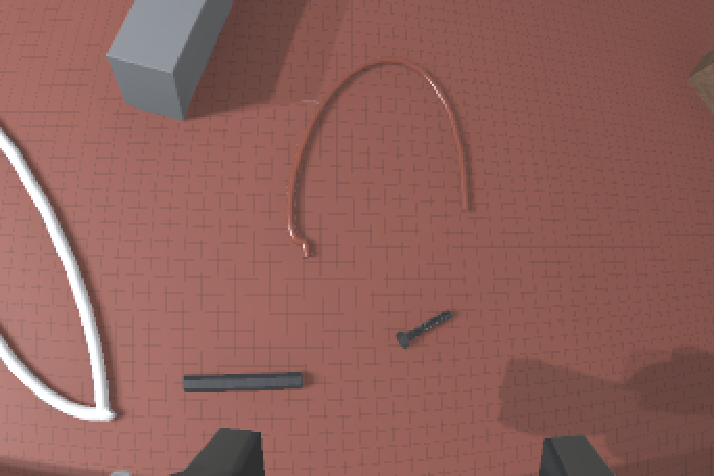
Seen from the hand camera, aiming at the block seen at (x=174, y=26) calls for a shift up.
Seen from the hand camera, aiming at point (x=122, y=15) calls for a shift up.
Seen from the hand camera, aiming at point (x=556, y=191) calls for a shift up.
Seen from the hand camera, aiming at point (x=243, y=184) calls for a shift up.
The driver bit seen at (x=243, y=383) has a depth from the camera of 24.0 centimetres.
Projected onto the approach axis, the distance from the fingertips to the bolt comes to 15.2 centimetres.
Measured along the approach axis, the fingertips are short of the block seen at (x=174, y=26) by 12.4 centimetres.
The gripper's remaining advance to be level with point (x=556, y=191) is 21.3 centimetres.
